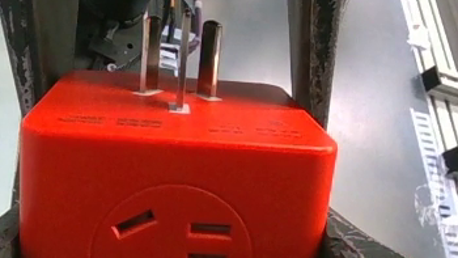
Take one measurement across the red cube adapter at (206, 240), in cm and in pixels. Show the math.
Actual size ≈ 5.6 cm
Edges: (20, 231), (318, 246)
Apparent size = √((318 - 20)² + (246 - 231)²) = 298 px
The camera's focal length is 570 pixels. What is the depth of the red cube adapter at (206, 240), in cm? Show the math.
Depth = focal length × actual size / apparent size = 570 × 5.6 / 298 = 10.7 cm
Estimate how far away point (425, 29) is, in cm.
83.2
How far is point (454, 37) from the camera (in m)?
2.465
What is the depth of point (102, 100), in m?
0.119
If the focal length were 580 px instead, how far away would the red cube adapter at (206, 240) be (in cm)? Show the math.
Depth = focal length × actual size / apparent size = 580 × 5.6 / 298 = 10.9 cm
